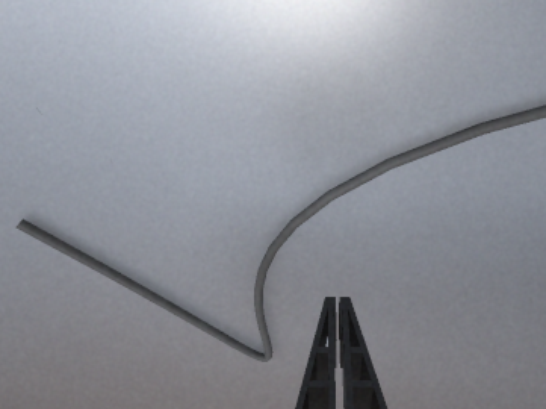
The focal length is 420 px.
What's the length of the vector from the spot at column 463, row 237 to the spot at column 114, row 73 in centimetres? Number only.
Answer: 13.2
In this picture, how far from the camera is the spot at column 114, row 73 in centimetres? Number only.
Answer: 12.5
Depth of the spot at column 292, row 3 from the viewer in centimetres? Number only.
Answer: 10.6
For this photo, is the spot at column 165, row 44 or the spot at column 463, row 237 closer to the camera?
Answer: spot at column 165, row 44
